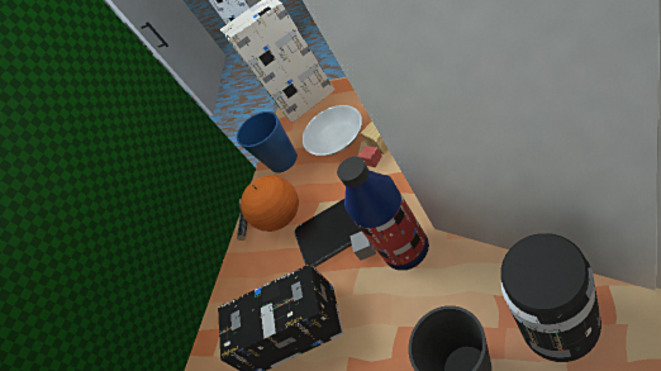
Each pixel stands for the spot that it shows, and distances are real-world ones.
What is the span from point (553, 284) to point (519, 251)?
1.69 inches

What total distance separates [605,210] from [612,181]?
1.86 inches

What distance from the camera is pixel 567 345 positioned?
47.1 cm

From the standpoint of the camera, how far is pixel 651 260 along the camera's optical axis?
1.515ft

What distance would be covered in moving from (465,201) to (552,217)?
0.097 m

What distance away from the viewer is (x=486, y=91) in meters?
0.390

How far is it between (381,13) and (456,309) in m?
0.287

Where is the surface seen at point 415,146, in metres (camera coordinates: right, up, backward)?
(0.084, 0.038, -0.516)

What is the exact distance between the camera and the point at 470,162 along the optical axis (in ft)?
1.600

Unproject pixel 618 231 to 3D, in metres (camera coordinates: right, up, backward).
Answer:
(0.256, -0.042, -0.451)

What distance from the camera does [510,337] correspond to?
0.548m

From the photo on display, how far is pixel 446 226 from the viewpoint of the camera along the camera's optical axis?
0.639 metres

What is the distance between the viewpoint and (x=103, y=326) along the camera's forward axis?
2.857ft

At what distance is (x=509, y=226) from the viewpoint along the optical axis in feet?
1.813
